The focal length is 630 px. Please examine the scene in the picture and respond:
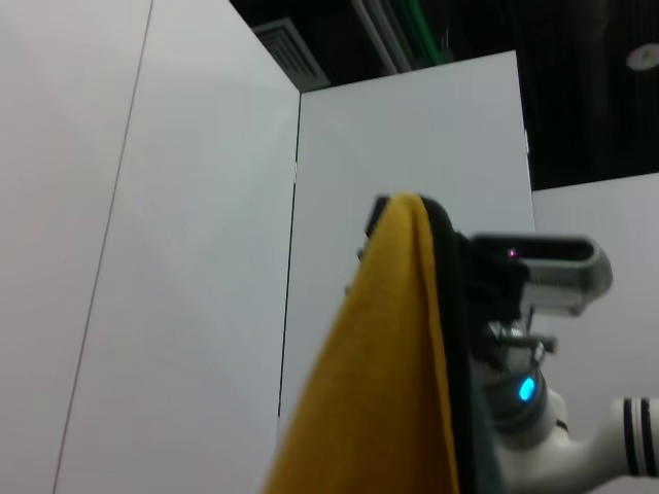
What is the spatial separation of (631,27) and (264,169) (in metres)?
3.167

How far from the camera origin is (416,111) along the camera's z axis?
44.77 inches

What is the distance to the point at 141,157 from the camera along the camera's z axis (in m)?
0.794

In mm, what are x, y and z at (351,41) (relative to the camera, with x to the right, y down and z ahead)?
(155, -1112, 3363)

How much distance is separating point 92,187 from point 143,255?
10.5 cm

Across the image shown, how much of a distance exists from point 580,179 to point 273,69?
3.828 metres

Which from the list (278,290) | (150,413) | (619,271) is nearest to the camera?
(150,413)

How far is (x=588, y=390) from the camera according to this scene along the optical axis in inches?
51.33

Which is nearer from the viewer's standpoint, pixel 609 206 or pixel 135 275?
pixel 135 275

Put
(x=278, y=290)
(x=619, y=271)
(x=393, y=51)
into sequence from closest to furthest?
1. (x=278, y=290)
2. (x=619, y=271)
3. (x=393, y=51)

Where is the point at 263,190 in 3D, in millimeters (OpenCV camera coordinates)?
(-101, -100, 1060)

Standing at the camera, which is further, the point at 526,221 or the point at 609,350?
the point at 609,350

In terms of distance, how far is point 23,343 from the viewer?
59.9 centimetres

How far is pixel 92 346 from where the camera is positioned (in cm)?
67.5

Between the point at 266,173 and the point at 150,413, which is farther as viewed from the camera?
the point at 266,173

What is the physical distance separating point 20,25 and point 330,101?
0.664 m

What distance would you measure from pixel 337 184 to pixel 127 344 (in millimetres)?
534

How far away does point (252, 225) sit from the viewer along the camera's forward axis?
101.4 cm

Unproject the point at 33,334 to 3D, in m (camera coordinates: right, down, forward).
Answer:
(-0.278, 0.082, 0.610)

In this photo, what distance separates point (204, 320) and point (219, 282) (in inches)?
2.77

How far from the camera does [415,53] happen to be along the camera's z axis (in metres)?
3.195

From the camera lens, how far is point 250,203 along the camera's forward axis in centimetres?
102.0

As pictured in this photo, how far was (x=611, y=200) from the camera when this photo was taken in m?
1.550
